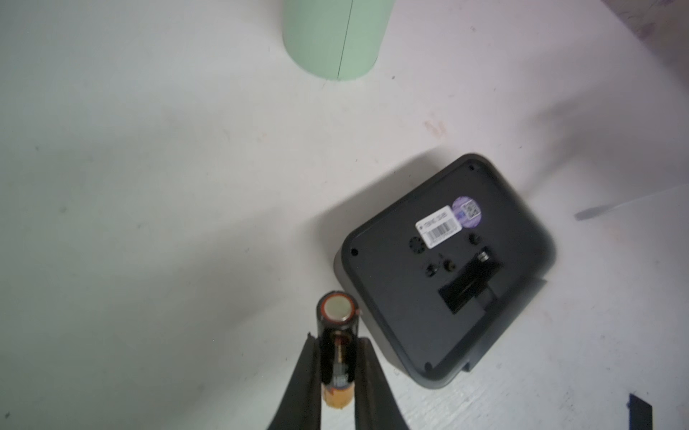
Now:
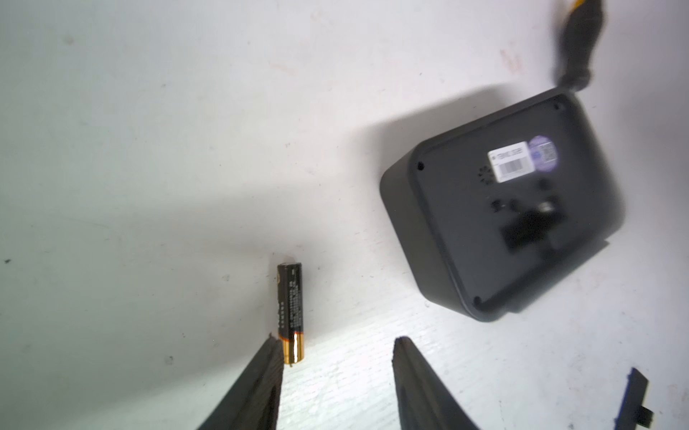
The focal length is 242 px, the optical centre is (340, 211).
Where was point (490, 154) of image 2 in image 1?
[417, 225]
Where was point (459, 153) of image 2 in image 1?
[388, 231]
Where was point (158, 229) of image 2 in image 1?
[137, 355]
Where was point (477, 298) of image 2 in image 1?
[428, 364]
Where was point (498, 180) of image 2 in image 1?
[429, 246]
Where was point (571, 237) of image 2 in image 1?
[510, 282]
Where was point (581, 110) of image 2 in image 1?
[492, 167]
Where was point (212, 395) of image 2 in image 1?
out of view
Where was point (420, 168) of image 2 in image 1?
[354, 254]
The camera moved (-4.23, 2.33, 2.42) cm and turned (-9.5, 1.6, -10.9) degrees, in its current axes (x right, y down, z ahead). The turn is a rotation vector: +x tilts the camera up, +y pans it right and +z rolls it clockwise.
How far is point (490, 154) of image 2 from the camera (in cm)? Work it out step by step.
Same point in image 1: (417, 225)
Lens distortion: small
With the camera's turn undone = (417, 225) rotated by (9.5, -1.6, 10.9) degrees = (409, 199)
Disparity in x = 409 - 490 = -81 px
Pixels from centre = 409 - 340 = 69 px
Depth = (focal length · move right - pixels from centre · move ahead) / disparity = (242 · (-4.23) - 69 · 2.42) / (-81) = (-1023.66 - 166.98) / (-81) = -1190.64 / (-81) = 14.7 cm
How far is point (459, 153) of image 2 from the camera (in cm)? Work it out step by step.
Same point in image 1: (388, 231)
Lens distortion: small
With the camera's turn undone = (388, 231) rotated by (9.5, -1.6, 10.9) degrees = (380, 199)
Disparity in x = 380 - 459 = -79 px
Pixels from centre = 380 - 340 = 40 px
Depth = (focal length · move right - pixels from centre · move ahead) / disparity = (242 · (-4.23) - 40 · 2.42) / (-79) = (-1023.66 - 96.8) / (-79) = -1120.46 / (-79) = 14.2 cm
